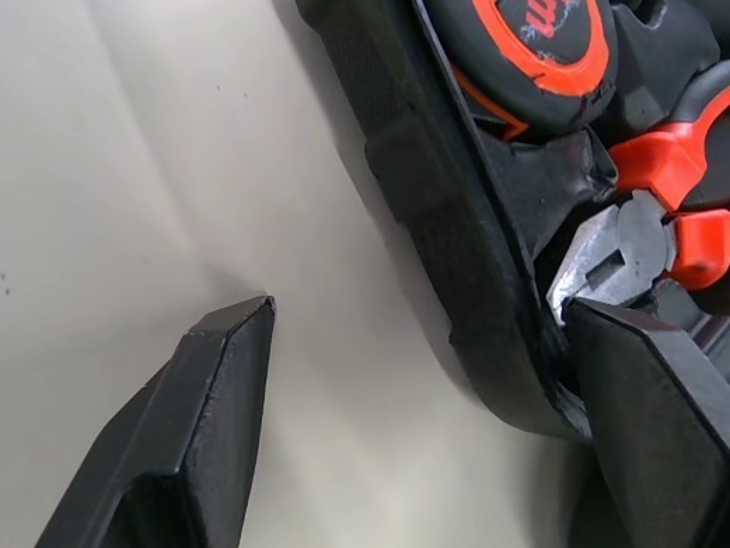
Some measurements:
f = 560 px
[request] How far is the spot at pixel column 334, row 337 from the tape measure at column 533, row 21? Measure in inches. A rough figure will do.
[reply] 3 in.
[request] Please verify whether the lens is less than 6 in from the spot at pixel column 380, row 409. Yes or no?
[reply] Yes.
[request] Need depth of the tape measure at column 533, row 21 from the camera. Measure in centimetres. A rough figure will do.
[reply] 11 cm.
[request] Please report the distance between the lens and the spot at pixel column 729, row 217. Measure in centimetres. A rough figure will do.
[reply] 14 cm.
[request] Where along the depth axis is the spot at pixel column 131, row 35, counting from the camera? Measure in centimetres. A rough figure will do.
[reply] 10 cm.
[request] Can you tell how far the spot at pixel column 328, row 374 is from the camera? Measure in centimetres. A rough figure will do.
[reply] 11 cm.
